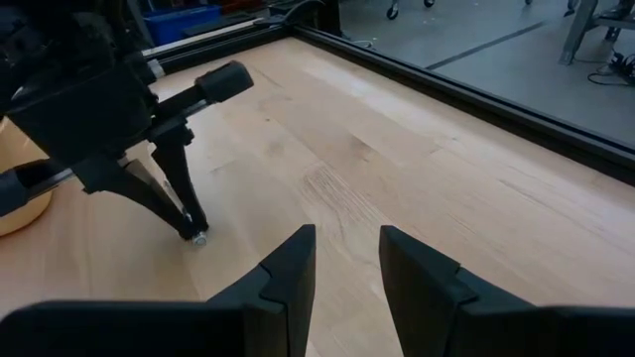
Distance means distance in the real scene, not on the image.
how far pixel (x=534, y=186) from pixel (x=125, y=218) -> I get 33.3 centimetres.
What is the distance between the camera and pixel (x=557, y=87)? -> That's 191.0 centimetres.
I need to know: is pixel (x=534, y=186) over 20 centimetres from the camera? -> Yes
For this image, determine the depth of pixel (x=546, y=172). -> About 25.4 centimetres from the camera.
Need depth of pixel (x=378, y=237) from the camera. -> That's 22.6 centimetres.
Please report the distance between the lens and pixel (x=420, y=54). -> 253.1 centimetres, roughly.
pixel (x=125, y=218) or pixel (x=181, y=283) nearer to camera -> Pixel (x=181, y=283) is nearer the lens.
